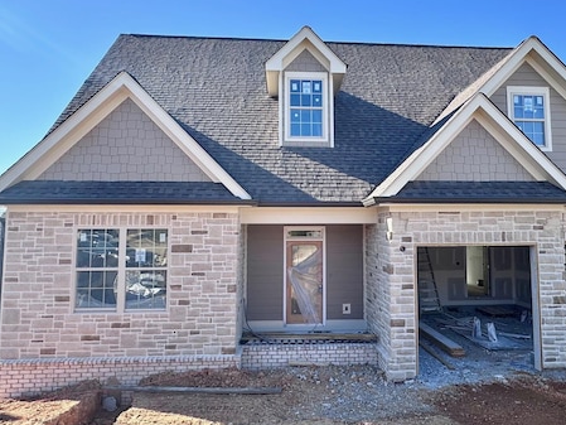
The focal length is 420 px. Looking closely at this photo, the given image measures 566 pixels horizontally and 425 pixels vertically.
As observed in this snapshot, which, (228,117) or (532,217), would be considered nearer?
(532,217)

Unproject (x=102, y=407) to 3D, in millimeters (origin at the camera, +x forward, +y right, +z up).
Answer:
(8284, -3269, -3562)

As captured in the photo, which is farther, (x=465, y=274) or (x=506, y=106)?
(x=465, y=274)

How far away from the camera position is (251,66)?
43.1 feet

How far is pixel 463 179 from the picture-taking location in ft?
27.1

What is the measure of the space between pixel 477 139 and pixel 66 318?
29.1 feet

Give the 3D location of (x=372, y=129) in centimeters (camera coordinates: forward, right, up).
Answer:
(1107, 242, 225)

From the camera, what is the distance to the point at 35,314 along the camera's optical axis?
8672mm

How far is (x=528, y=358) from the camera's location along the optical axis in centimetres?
904

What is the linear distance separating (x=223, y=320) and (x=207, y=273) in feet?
3.30

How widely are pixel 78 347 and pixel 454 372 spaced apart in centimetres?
739

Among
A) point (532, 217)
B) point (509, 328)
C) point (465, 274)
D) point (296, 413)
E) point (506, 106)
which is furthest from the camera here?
point (465, 274)

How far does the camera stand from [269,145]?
10.5 m

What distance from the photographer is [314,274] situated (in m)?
10.8

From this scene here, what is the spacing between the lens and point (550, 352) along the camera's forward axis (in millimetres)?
8157

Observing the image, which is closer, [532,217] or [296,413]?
[296,413]

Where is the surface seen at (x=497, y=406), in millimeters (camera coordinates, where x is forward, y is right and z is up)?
(6771, 3524, -3174)

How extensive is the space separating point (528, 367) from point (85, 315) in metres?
9.00

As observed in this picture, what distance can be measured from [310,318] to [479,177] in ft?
17.4

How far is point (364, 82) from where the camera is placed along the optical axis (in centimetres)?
1276

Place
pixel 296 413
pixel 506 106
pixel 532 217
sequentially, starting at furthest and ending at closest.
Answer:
pixel 506 106 → pixel 532 217 → pixel 296 413

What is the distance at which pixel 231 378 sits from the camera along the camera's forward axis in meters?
8.25

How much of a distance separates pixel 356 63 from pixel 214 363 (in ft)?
32.7
